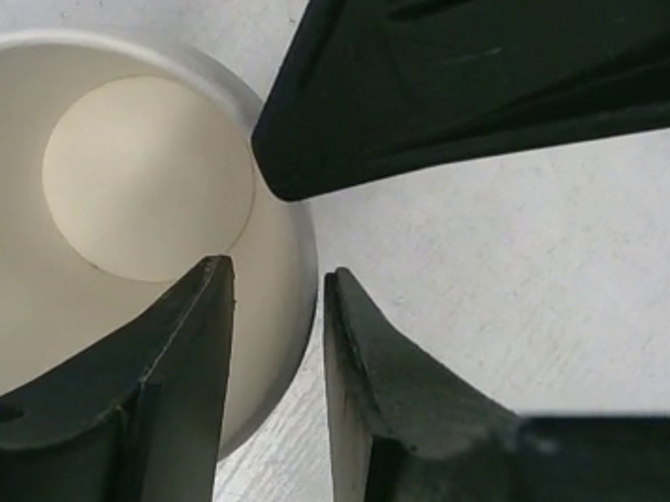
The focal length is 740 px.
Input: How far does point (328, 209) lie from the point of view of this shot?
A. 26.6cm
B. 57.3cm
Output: A.
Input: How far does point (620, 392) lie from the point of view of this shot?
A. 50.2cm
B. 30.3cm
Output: B.
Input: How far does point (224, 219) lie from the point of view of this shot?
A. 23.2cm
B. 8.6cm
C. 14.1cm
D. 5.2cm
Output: A.
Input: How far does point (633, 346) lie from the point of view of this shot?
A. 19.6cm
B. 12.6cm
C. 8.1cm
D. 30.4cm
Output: D.
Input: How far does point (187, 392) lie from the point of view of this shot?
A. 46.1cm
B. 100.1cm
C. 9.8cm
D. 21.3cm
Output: C.
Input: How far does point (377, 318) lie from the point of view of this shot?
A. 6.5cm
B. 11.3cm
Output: B.
